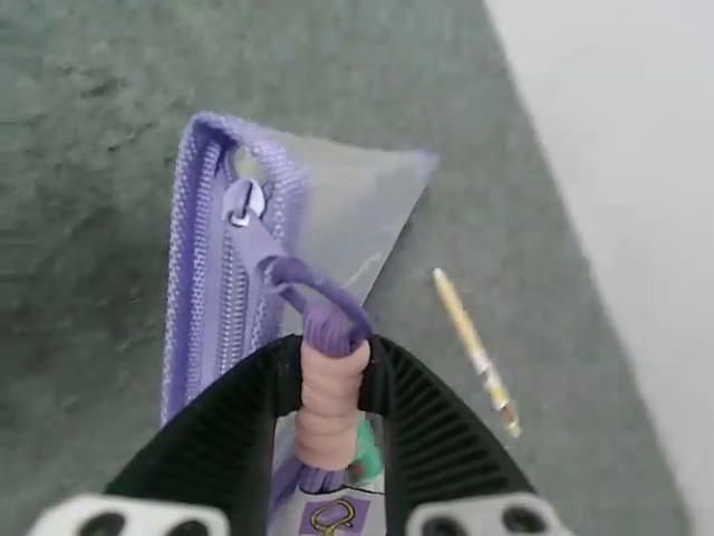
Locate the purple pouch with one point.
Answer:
(336, 207)

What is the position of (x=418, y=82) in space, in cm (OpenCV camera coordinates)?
(3.9, -14.4, 38.7)

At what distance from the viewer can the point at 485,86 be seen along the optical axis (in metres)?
0.423

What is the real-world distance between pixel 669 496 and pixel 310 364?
0.493 meters

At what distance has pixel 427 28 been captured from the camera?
400mm

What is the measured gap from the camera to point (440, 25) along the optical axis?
0.407 m

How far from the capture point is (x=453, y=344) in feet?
1.210

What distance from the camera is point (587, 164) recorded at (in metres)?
0.421

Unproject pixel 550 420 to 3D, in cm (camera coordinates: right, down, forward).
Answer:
(14.7, 12.1, 40.5)

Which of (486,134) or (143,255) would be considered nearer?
(143,255)

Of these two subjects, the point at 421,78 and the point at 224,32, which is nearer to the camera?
the point at 224,32

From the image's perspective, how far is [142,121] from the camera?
28.4 centimetres

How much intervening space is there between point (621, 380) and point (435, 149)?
0.884 ft

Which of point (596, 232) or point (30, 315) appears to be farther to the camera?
point (596, 232)

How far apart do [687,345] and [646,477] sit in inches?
5.10

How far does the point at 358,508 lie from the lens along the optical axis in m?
0.133

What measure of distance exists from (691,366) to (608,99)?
0.230 meters

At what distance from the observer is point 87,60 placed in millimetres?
274
